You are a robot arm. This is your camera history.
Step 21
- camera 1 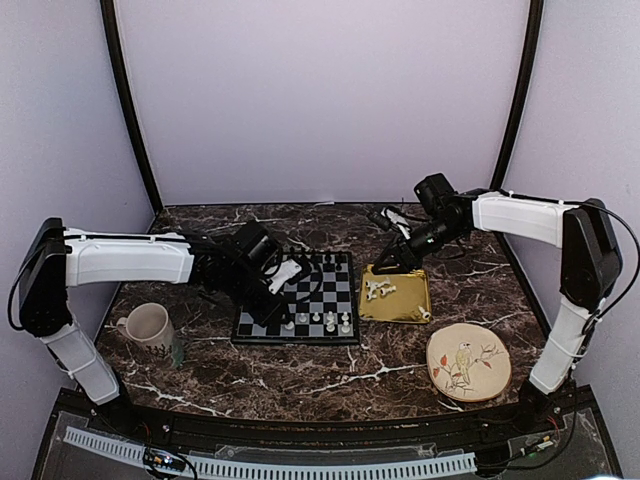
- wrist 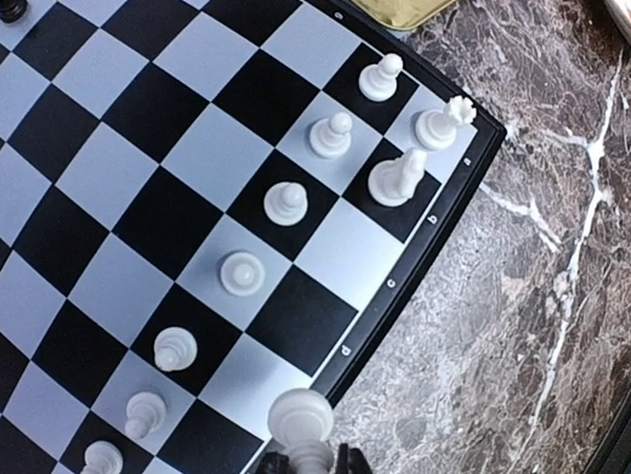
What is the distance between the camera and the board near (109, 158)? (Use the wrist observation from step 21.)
14.6 centimetres.
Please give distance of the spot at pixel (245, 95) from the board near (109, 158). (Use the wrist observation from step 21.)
5.9 centimetres.
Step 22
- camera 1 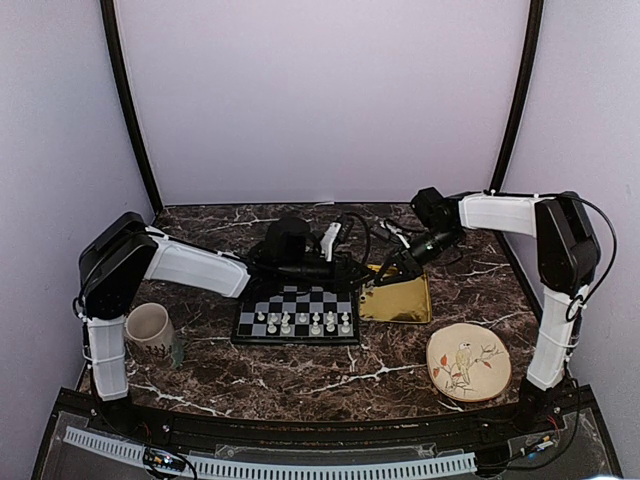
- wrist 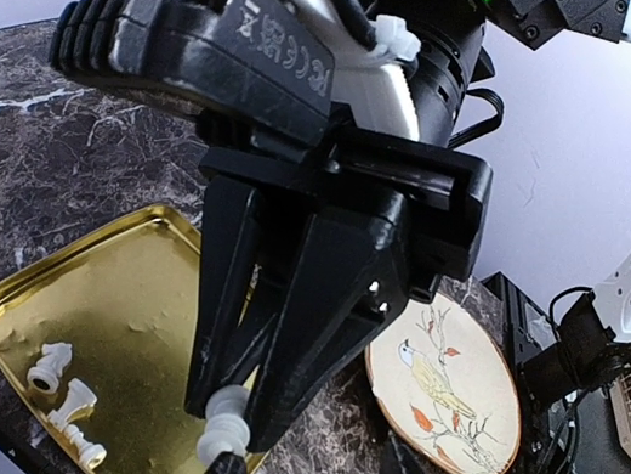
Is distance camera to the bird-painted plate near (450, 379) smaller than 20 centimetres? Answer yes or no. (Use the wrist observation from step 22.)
No.
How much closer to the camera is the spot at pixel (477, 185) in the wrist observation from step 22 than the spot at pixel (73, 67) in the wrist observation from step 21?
4.0 centimetres.
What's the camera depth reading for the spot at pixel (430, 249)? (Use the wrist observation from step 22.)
12.8 centimetres.
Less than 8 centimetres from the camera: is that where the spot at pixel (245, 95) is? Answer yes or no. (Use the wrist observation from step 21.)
No.
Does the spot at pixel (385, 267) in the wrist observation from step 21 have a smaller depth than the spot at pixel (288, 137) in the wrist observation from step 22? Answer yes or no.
No.
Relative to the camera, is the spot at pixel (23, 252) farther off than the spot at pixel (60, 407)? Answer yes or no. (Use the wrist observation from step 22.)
Yes.
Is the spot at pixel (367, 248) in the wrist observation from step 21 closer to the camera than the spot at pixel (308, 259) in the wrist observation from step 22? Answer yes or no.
No.
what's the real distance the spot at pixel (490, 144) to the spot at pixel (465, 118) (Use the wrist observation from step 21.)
4.0 centimetres.
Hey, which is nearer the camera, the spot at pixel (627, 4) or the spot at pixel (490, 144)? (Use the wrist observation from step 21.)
The spot at pixel (490, 144).
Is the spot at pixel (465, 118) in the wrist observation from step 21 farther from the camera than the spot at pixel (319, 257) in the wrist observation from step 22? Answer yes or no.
Yes.
